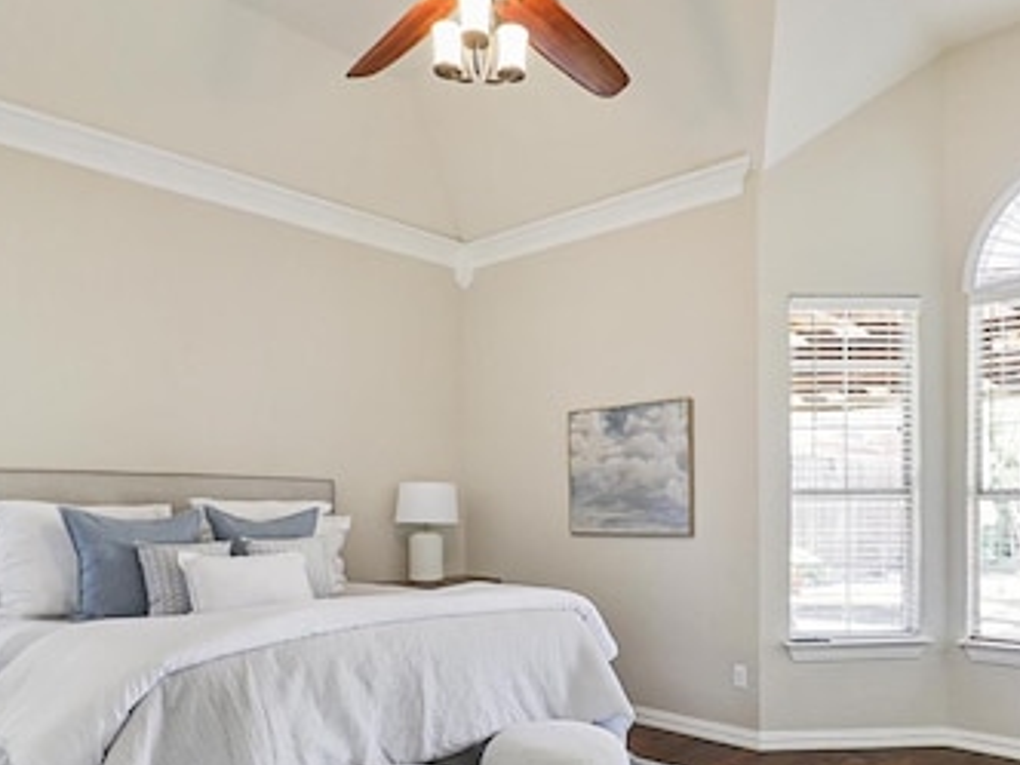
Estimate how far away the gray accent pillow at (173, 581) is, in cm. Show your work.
Edges: (137, 554), (230, 554)
True size ≈ 35.2 cm
Apparent size = 230 − 137 = 93 px
Focal length ≈ 860 px
Distance from the camera = focal length × true size / apparent size = 860 × 35.2 / 93 = 325.5 cm
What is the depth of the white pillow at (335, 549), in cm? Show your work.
Edges: (337, 513), (331, 591)
True size ≈ 37.1 cm
Apparent size = √((337 − 331)² + (591 − 513)²) = 78 px
Distance from the camera = focal length × true size / apparent size = 860 × 37.1 / 78 = 409.1 cm
